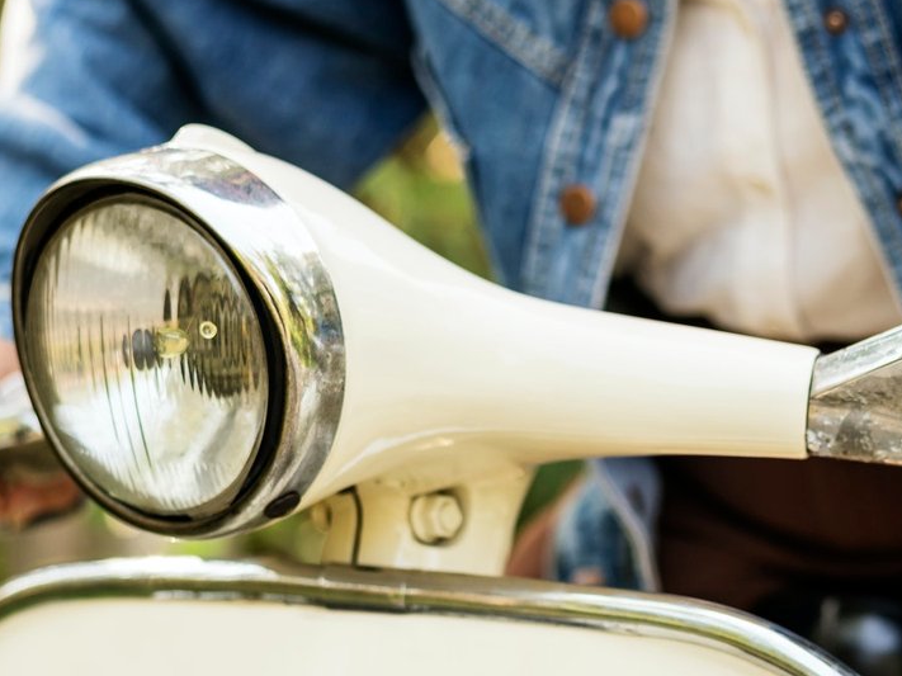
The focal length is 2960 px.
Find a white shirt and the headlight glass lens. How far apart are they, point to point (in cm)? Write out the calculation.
White shirt: at (749, 173), depth ≈ 118.8 cm
Headlight glass lens: at (146, 355), depth ≈ 92.5 cm
Offset in the image plane ≈ 21.3 cm
Depth offset = 118.8 - 92.5 = 26.3 cm
Straight-line distance = √(offset in the image plane² + depth offset²) = √(21.3² + 26.3²) = 33.8 cm
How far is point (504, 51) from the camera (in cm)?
123.8
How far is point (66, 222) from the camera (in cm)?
92.3
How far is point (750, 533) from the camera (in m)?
1.268
